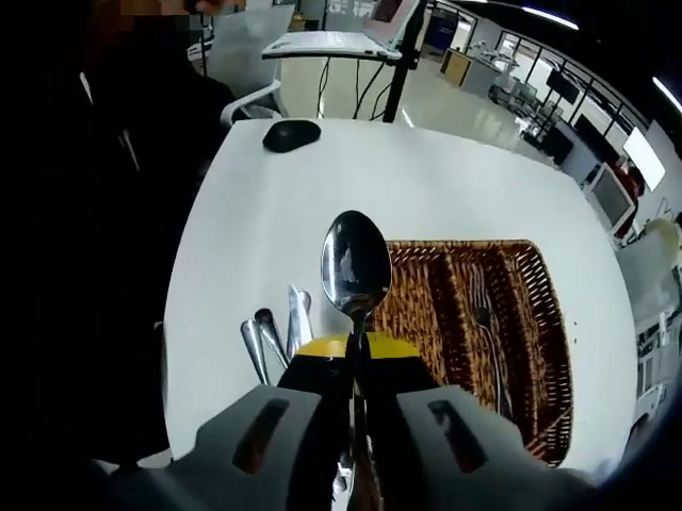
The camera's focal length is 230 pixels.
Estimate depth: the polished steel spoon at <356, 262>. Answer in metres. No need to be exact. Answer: 0.14
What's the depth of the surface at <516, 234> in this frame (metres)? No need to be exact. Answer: 0.32
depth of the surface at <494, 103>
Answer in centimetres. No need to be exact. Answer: 347
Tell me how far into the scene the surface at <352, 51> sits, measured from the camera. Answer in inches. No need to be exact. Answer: 12
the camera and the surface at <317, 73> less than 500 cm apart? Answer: yes
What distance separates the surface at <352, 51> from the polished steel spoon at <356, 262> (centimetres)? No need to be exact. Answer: 40
